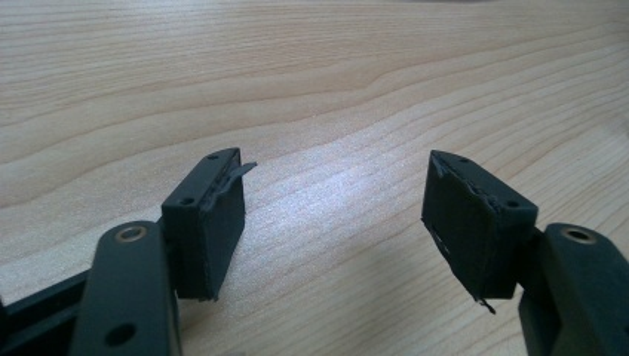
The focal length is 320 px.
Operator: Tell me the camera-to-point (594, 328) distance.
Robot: 46mm.
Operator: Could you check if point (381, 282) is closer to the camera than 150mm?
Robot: Yep.
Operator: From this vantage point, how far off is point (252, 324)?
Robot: 93mm.
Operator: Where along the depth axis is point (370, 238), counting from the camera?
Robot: 117mm.
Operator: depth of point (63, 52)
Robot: 116mm.
